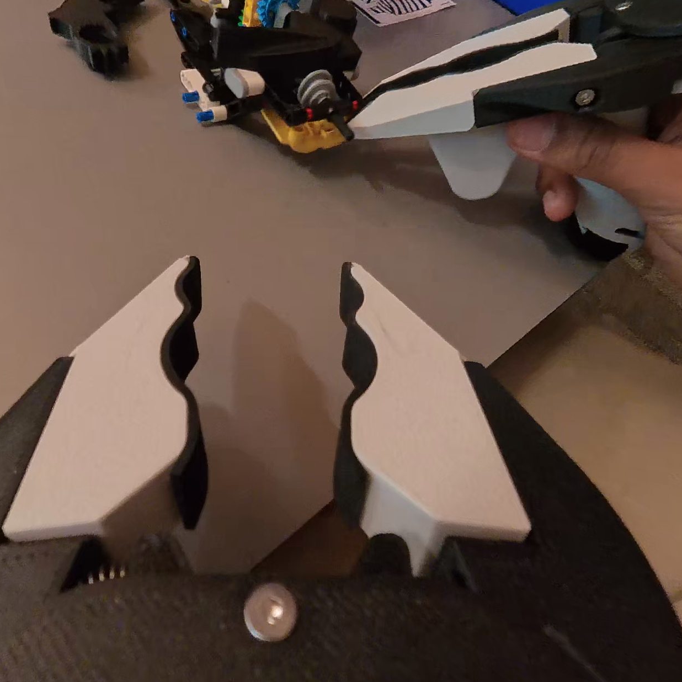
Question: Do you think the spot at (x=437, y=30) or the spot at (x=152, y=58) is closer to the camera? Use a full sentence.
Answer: Of the two, the spot at (x=437, y=30) and the spot at (x=152, y=58), the one nearest the camera is the spot at (x=152, y=58).

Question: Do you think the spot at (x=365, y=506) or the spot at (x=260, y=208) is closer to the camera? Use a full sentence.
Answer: Of the two, the spot at (x=365, y=506) and the spot at (x=260, y=208), the one nearest the camera is the spot at (x=365, y=506).

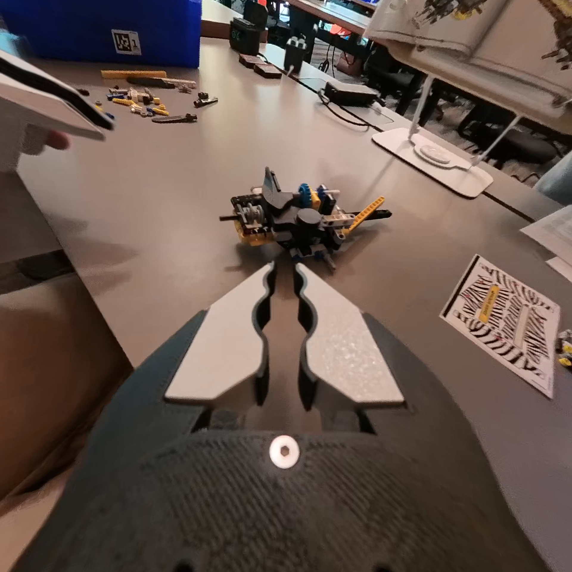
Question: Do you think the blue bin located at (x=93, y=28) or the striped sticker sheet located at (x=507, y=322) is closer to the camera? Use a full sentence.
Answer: Of the two, the blue bin located at (x=93, y=28) and the striped sticker sheet located at (x=507, y=322), the one nearest the camera is the striped sticker sheet.

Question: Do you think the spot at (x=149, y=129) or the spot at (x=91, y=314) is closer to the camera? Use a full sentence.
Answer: Of the two, the spot at (x=149, y=129) and the spot at (x=91, y=314), the one nearest the camera is the spot at (x=91, y=314).

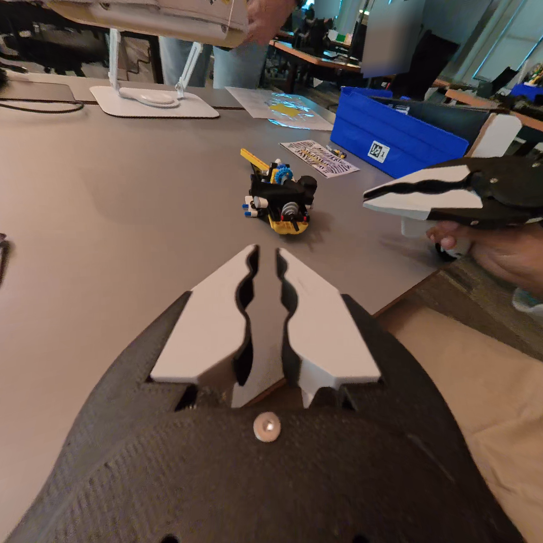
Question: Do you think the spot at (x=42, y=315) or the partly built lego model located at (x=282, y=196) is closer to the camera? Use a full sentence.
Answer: Of the two, the spot at (x=42, y=315) and the partly built lego model located at (x=282, y=196), the one nearest the camera is the spot at (x=42, y=315).

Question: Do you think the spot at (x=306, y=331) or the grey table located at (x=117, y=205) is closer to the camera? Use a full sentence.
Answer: Of the two, the spot at (x=306, y=331) and the grey table located at (x=117, y=205), the one nearest the camera is the spot at (x=306, y=331).

